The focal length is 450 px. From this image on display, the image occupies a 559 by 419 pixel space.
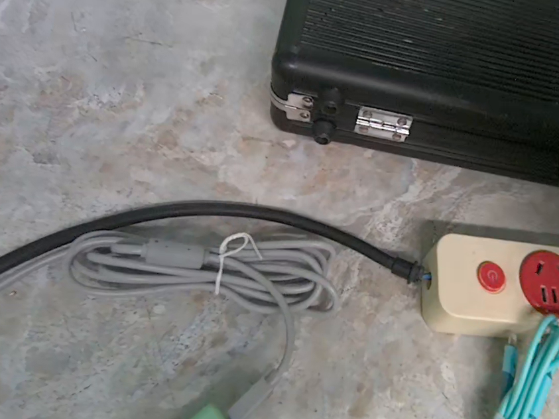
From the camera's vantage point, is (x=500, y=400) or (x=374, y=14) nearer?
(x=500, y=400)

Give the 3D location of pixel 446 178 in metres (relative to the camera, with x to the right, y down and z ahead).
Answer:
(0.114, -0.019, 0.286)

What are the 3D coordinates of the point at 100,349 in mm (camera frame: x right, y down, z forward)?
(-83, 63, 243)

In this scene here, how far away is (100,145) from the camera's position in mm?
294

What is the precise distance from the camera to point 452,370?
0.233m

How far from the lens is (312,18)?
258 mm

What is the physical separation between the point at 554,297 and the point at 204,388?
18.8cm

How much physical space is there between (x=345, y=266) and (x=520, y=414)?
0.117 meters

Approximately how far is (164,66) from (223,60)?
0.039 meters

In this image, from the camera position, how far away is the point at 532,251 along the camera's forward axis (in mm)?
231

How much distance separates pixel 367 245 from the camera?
0.257 metres

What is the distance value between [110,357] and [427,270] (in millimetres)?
167

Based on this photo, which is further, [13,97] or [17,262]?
[13,97]

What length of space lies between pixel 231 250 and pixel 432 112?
5.24 inches

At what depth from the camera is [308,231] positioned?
0.891 ft

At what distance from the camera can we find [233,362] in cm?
23.9

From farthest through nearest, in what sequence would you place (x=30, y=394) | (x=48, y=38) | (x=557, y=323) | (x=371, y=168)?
(x=48, y=38), (x=371, y=168), (x=30, y=394), (x=557, y=323)

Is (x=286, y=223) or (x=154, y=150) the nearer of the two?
(x=286, y=223)

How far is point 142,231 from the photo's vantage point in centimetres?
27.0

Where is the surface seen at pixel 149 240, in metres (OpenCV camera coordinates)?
(-0.064, 0.015, 0.254)

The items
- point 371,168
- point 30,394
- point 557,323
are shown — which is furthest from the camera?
point 371,168

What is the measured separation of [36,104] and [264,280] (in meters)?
0.178

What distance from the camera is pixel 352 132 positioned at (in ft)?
0.907
